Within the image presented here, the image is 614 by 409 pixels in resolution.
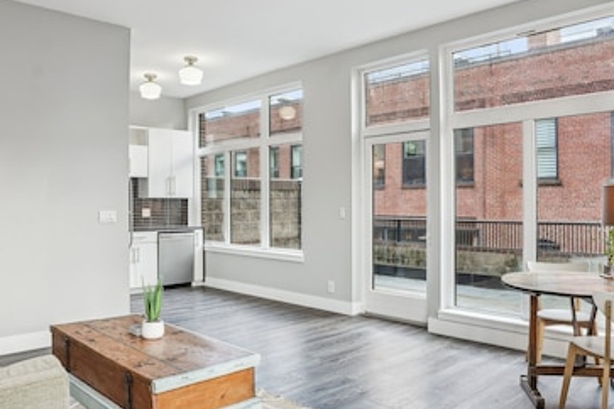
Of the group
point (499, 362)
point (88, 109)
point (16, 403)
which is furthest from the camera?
point (88, 109)

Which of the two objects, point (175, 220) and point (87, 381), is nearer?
point (87, 381)

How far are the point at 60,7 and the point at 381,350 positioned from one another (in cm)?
411

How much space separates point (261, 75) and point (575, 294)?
16.7 ft

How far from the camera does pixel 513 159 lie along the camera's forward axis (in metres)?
4.57

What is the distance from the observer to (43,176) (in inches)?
183

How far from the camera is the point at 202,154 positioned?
324 inches

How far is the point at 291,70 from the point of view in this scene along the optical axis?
21.5 feet

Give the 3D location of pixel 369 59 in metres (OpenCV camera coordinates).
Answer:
(0.68, -1.56, 5.60)

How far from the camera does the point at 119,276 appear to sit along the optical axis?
5.09 metres

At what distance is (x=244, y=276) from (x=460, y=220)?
342 cm

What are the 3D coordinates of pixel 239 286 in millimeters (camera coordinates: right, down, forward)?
(-950, 1156, 7331)

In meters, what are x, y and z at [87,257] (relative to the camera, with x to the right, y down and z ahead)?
(-2.06, 0.50, 4.90)

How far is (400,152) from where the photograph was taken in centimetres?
545

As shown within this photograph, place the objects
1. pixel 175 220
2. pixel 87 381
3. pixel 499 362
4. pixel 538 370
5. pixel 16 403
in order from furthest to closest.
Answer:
pixel 175 220 > pixel 499 362 > pixel 538 370 > pixel 87 381 > pixel 16 403

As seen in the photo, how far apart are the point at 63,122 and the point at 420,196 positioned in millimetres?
3470

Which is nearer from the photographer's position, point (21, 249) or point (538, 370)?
point (538, 370)

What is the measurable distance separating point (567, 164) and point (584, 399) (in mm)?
1876

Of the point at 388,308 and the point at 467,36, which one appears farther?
the point at 388,308

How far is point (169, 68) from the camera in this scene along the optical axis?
6.67 m

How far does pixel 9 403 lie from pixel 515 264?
13.6 feet

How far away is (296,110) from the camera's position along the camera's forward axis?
21.9 ft

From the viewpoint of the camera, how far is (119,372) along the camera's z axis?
2.42 metres
